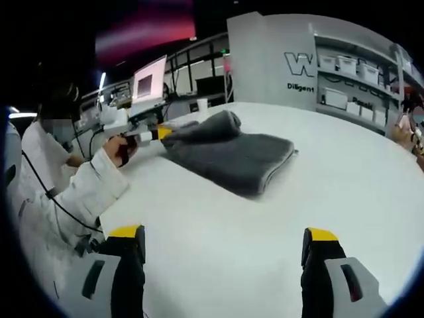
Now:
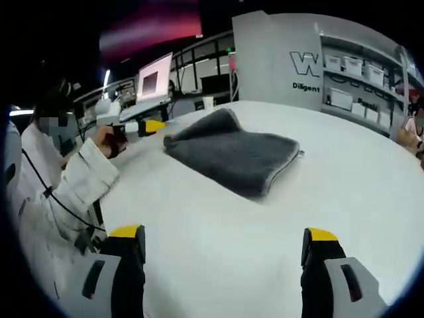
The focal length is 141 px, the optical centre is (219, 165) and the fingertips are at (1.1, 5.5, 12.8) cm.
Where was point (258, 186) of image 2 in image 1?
[253, 184]
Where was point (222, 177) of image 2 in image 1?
[218, 176]
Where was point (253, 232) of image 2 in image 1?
[250, 230]
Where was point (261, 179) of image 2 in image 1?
[257, 178]
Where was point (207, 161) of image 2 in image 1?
[204, 162]
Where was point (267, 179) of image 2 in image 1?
[263, 177]
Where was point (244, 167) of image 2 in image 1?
[241, 167]
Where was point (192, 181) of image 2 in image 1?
[190, 182]
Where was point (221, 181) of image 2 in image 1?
[216, 180]
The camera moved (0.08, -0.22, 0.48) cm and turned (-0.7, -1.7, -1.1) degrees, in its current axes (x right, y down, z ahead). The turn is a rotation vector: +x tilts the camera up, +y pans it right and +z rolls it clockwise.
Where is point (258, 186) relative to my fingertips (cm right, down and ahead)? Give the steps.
In image 1: (253, 184)
Lens distortion: small
Corrected for the turn = (253, 184) rotated by (0.7, 1.7, 1.1) degrees = (257, 183)
Parallax in y = 183 - 186 = -3 px, too small to triangulate
Depth ≈ 20.3 cm
Right of the camera = (x - centre x) · depth / focal length = (258 - 219) · 20.3 / 141 = 5.6 cm
Down from the camera = (y - centre y) · depth / focal length = (186 - 165) · 20.3 / 141 = 3.0 cm
Offset = (right, down, depth) - fingertips = (5.6, 3.0, 20.3) - (1.1, 5.5, 12.8) = (4.5, -2.5, 7.5) cm
Between the fingers? no
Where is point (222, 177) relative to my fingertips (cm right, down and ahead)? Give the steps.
In image 1: (218, 176)
Lens distortion: small
Corrected for the turn = (218, 176) rotated by (0.7, 1.7, 1.1) degrees = (222, 174)
Parallax in y = 174 - 177 = -3 px, too small to triangulate
Depth ≈ 24.5 cm
Right of the camera = (x - centre x) · depth / focal length = (222 - 219) · 24.5 / 141 = 0.5 cm
Down from the camera = (y - centre y) · depth / focal length = (177 - 165) · 24.5 / 141 = 2.1 cm
Offset = (right, down, depth) - fingertips = (0.5, 2.1, 24.5) - (1.1, 5.5, 12.8) = (-0.6, -3.4, 11.7) cm
Between the fingers? no
